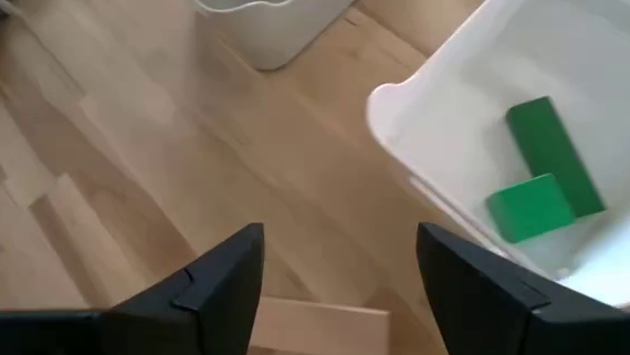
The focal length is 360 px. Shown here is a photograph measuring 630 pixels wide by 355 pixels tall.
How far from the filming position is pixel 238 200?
0.263 metres

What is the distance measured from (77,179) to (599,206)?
1.230ft

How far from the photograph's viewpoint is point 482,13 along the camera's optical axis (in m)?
0.212

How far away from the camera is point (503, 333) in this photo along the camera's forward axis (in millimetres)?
66

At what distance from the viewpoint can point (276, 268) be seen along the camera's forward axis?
245 mm

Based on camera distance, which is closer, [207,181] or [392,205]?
[392,205]

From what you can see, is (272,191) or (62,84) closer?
(272,191)

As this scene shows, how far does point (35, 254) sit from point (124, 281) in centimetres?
8.8

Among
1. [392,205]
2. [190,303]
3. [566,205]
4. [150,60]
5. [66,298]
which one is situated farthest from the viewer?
[150,60]

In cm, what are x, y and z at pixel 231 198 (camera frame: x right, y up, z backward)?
(-6.2, -1.6, -26.5)

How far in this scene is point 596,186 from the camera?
8.67 inches

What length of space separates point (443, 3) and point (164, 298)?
0.291 metres

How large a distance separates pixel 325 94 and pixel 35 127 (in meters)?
0.267

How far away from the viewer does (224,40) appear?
30.4 centimetres

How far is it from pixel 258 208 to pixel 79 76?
0.729 ft

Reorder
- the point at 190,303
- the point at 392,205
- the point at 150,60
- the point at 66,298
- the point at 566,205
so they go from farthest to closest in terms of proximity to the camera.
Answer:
1. the point at 150,60
2. the point at 66,298
3. the point at 392,205
4. the point at 566,205
5. the point at 190,303

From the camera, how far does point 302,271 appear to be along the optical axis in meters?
0.242

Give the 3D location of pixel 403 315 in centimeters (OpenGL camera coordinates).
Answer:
(5.5, -8.6, -22.4)

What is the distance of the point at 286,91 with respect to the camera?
28.0 centimetres

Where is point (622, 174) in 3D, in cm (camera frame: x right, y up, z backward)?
(18.8, 0.2, -21.9)

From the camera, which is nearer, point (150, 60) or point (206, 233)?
point (206, 233)

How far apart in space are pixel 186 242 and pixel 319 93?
150mm

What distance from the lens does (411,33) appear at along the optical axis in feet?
0.895
